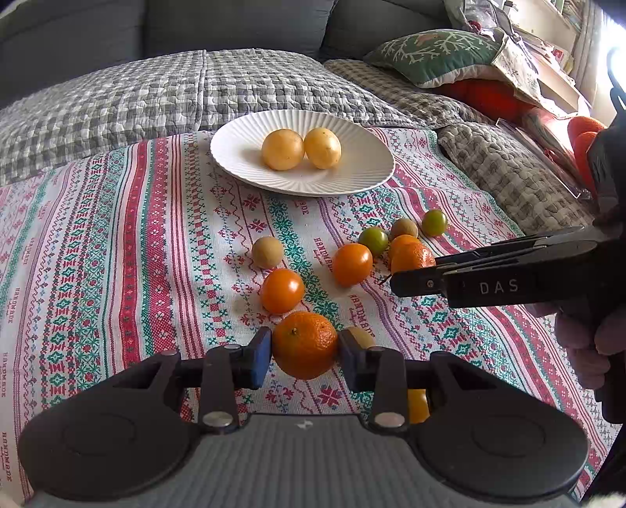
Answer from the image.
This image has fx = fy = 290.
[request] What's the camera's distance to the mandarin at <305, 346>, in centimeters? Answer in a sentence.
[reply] The mandarin at <305, 346> has a depth from the camera of 13.2 centimeters.
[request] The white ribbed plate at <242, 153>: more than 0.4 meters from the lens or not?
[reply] no
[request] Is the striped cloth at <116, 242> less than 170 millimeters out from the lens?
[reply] no
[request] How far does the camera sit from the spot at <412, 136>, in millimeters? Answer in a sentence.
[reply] The distance between the lens and the spot at <412, 136> is 427 millimeters.
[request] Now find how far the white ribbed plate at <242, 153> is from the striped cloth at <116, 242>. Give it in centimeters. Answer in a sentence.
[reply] The vector from the striped cloth at <116, 242> to the white ribbed plate at <242, 153> has a length of 17.5 centimeters.
